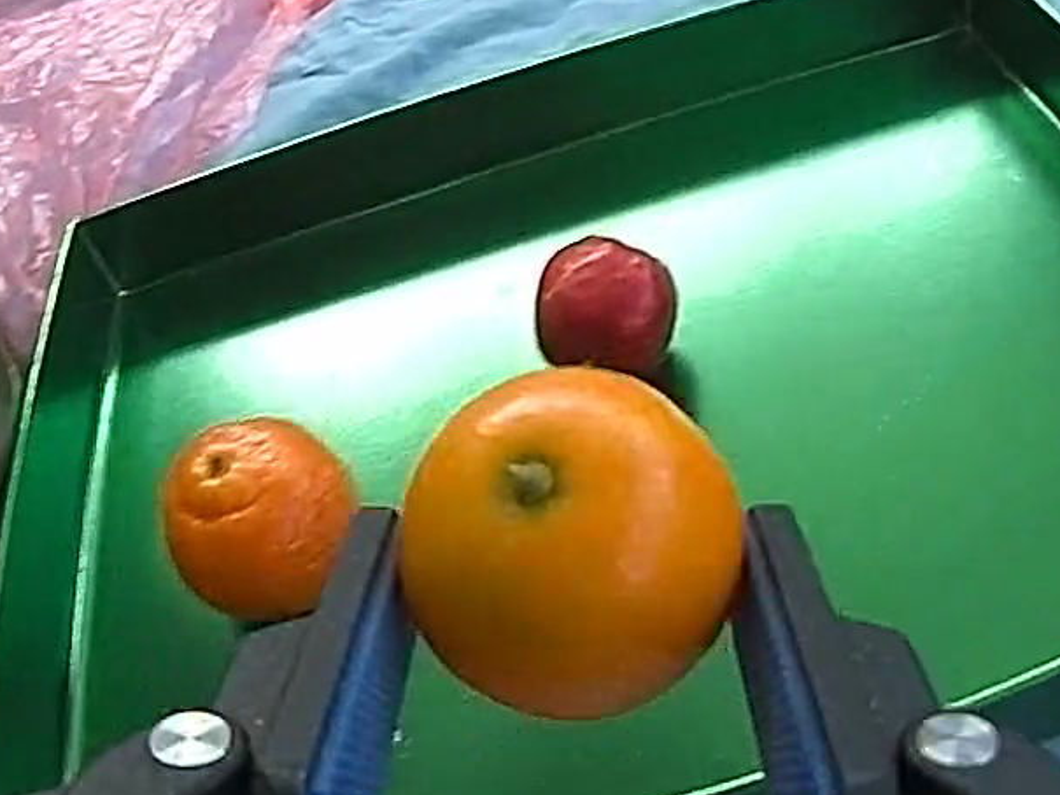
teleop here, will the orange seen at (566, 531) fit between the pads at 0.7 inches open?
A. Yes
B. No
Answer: B
